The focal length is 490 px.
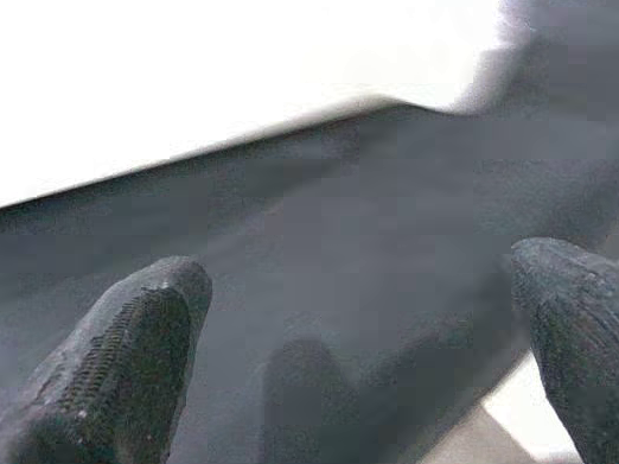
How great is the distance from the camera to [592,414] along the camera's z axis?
7.2 centimetres

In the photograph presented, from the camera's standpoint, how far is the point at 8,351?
14.7cm

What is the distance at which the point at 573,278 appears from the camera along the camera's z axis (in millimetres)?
78

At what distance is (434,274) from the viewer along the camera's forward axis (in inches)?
7.79

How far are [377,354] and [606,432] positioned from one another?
105 mm

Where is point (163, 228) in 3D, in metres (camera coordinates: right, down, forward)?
(-0.055, -0.001, 0.183)

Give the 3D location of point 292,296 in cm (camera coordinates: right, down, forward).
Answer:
(-0.6, 2.4, 18.2)

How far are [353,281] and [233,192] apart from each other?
0.062 m

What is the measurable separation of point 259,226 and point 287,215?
0.044 feet

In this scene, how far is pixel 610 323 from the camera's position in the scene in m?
0.069

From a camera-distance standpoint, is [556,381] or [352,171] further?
[352,171]

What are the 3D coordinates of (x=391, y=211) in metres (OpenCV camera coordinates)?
(0.037, -0.009, 0.215)

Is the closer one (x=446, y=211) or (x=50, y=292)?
(x=50, y=292)

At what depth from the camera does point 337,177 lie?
219 millimetres

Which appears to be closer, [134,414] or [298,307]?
[134,414]

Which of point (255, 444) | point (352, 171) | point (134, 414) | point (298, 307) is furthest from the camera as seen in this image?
point (352, 171)

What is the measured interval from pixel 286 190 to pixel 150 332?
0.138 meters

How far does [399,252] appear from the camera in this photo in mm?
202

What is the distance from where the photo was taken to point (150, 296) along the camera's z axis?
0.079 m

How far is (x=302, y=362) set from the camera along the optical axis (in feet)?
0.538

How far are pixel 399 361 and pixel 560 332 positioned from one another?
0.097m

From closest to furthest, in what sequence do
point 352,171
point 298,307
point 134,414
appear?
point 134,414 < point 298,307 < point 352,171

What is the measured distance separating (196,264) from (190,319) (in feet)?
0.043
